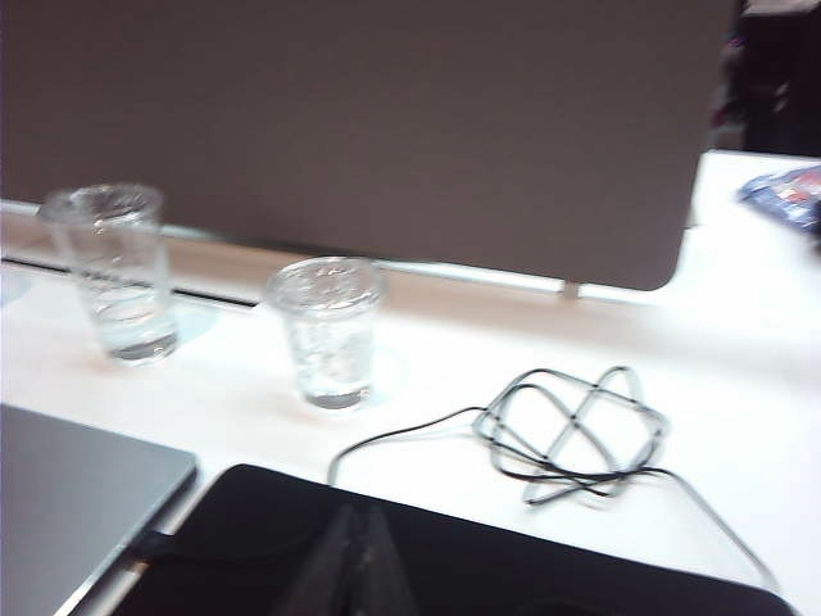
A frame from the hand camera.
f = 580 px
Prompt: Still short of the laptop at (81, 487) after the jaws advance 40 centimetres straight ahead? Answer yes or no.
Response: No.

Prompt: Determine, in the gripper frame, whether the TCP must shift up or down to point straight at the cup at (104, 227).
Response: Down.

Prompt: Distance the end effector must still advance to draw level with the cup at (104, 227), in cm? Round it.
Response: 36 centimetres.

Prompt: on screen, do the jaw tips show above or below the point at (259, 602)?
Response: Above.

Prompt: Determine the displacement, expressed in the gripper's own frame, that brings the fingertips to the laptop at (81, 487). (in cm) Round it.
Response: Left by 21 centimetres / down by 22 centimetres / forward by 20 centimetres.

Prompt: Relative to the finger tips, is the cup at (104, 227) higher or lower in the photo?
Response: Higher.

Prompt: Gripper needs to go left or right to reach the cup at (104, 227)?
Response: Left.

